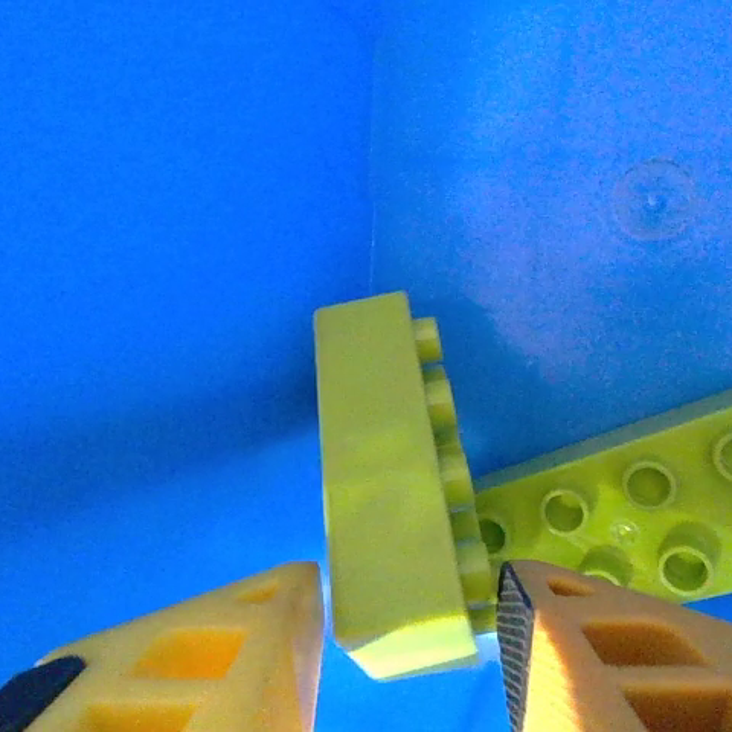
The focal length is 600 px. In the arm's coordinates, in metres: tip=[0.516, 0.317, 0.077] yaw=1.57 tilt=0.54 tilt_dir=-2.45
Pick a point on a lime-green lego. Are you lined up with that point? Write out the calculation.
Lime-green lego: at (688, 504)
Where the gripper would land: (411, 593)
Offset right in the picture: about 0.041 m
Offset up in the picture: about 0.009 m
Picture right, in the arm's axes = (cos(yaw), sin(yaw)) = (cos(1.57), sin(1.57)) = (0.001, 1.000)
Picture up, in the arm's axes = (-sin(yaw), cos(yaw)) = (-1.000, 0.001)
Move = offset right * picture right + offset up * picture up = 0.041 * (0.001, 1.000) + 0.009 * (-1.000, 0.001) = (-0.009, 0.041) m
Target = tip + move = (0.516, 0.317) + (-0.009, 0.041) = (0.507, 0.358) m
Distance to move = sqrt((-0.009)^2 + 0.041^2) = 0.042 m
Lined up (within 0.02 m)? 0.042 >= 0.02, so no
